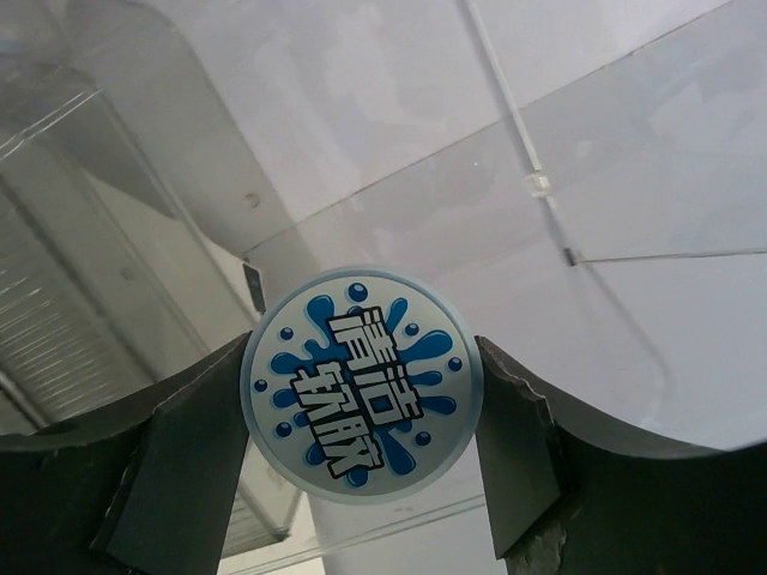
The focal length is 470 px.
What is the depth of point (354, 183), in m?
0.561
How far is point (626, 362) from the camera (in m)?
0.423
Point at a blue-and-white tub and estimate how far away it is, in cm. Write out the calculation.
Pixel: (360, 359)
Edge pixels: (268, 312), (454, 462)
Size in the image = √((454 − 268)² + (462 − 312)²) = 239 px
True size ≈ 6.0 cm
Depth = focal length × true size ÷ size in the image = 470 × 6.0 ÷ 239 = 11.8 cm
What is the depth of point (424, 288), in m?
0.116
